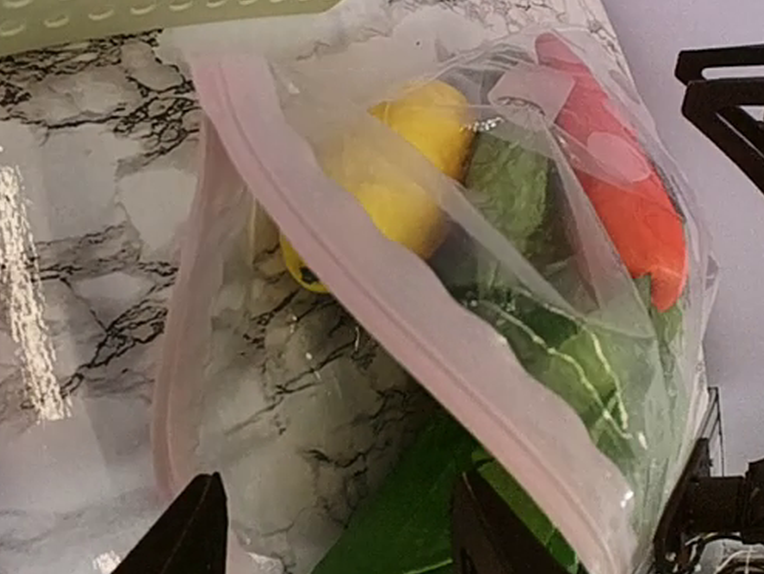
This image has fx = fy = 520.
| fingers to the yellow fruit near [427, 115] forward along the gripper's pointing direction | 11.2 cm. |
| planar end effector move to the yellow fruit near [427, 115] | Right by 3.1 cm, then up by 5.1 cm. |
